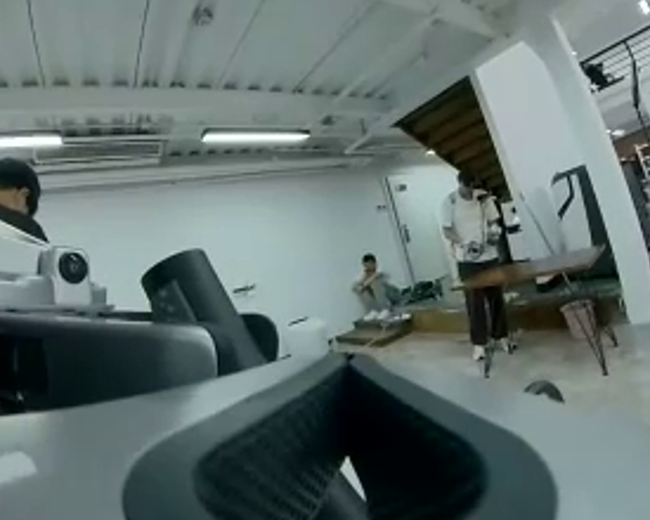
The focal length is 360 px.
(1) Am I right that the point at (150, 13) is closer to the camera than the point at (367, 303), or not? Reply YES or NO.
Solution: YES.
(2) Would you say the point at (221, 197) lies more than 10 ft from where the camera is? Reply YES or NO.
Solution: YES.
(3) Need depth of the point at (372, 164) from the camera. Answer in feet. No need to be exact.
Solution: About 18 ft.
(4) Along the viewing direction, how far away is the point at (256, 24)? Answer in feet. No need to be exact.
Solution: About 7 ft.
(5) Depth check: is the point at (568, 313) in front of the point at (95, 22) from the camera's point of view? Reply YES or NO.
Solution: NO.
